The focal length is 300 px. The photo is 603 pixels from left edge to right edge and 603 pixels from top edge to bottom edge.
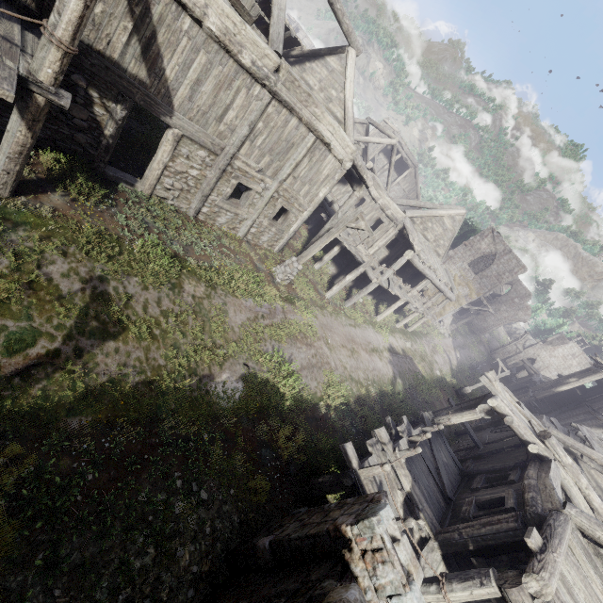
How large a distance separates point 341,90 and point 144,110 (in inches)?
361

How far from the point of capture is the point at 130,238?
848 cm

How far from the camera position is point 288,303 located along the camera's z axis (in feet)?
43.6

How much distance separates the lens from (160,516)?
5422 millimetres

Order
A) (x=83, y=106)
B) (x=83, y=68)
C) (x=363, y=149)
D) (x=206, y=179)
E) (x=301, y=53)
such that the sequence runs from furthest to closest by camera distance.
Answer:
(x=363, y=149) > (x=301, y=53) > (x=206, y=179) > (x=83, y=106) > (x=83, y=68)

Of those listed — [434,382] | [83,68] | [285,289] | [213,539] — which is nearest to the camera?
[213,539]

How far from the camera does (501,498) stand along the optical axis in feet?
28.8

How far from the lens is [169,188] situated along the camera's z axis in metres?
10.3

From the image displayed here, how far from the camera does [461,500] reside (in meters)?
9.74

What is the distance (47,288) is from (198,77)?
6.70 meters

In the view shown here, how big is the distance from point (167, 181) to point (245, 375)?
6911mm

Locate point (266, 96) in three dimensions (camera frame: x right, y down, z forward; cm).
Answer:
(-109, -635, 934)

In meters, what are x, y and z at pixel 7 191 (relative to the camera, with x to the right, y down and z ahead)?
(-6.33, -2.36, 6.48)

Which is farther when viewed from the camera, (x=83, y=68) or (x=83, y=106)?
(x=83, y=106)

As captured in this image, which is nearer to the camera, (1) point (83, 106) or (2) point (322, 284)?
(1) point (83, 106)

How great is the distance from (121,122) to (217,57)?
3146 mm

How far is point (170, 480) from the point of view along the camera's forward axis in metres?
5.93

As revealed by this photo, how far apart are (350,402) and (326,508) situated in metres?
7.09

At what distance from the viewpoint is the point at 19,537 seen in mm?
4125

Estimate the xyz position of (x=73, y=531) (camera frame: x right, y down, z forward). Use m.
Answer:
(-3.44, 3.47, 4.54)

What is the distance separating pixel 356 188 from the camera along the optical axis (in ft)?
47.8

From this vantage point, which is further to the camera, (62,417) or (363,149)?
(363,149)

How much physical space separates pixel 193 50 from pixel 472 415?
1529 centimetres
